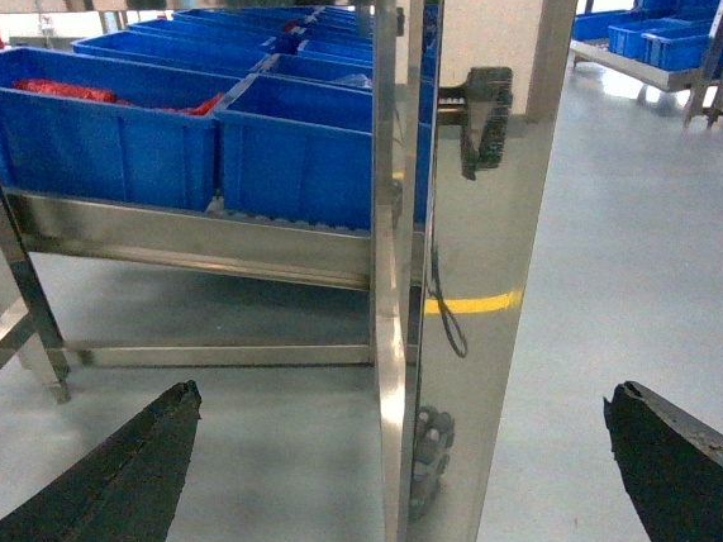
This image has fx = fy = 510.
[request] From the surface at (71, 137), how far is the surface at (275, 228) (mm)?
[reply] Roughly 353 mm.
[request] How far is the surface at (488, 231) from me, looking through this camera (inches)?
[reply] Roughly 6.8 in.
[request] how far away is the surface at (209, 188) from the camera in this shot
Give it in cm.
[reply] Roughly 86.7 cm.
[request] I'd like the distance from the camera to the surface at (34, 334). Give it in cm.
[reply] Roughly 78.8 cm.
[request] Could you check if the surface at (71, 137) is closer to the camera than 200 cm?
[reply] Yes.
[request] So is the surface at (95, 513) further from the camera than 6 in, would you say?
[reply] No.
